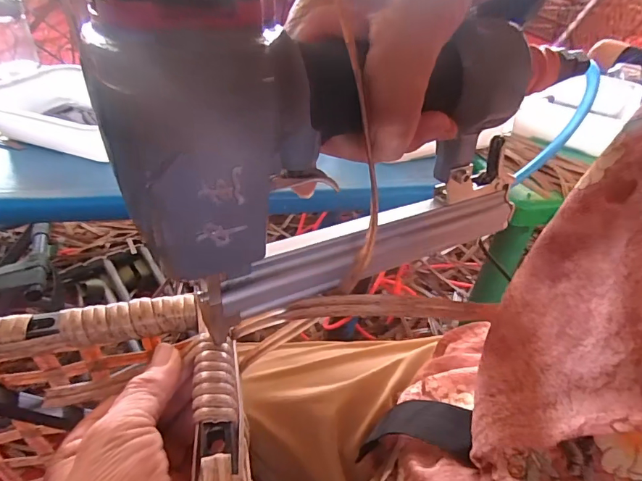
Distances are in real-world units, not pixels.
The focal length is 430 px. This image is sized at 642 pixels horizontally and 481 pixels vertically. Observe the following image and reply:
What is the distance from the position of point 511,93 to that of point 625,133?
0.180ft

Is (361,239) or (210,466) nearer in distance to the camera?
(210,466)

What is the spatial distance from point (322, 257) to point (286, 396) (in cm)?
21.3

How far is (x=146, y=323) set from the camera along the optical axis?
25.1 cm

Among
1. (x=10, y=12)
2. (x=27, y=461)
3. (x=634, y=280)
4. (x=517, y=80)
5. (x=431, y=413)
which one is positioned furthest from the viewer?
(x=10, y=12)

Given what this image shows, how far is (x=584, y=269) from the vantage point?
7.91 inches

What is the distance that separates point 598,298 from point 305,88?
0.152m

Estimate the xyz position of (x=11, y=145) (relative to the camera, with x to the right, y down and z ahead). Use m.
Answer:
(-0.488, -0.150, 0.682)

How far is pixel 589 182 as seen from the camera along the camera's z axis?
0.213 meters

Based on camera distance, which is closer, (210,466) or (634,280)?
(634,280)

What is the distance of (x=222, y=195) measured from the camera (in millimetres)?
155

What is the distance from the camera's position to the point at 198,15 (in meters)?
0.124

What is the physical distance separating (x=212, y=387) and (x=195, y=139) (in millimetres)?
129

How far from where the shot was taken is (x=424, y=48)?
17.4 cm

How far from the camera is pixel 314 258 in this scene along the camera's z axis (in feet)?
0.746

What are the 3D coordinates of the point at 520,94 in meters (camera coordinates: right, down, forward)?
(0.101, -0.074, 0.219)

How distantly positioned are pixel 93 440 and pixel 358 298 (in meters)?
0.136

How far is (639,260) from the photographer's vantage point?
16.3 cm

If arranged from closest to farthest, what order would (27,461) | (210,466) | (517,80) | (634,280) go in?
1. (634,280)
2. (210,466)
3. (517,80)
4. (27,461)

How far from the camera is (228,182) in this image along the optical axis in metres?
0.154

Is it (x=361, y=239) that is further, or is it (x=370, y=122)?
(x=361, y=239)

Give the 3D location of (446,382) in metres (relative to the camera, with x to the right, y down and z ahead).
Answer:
(0.097, 0.110, 0.335)
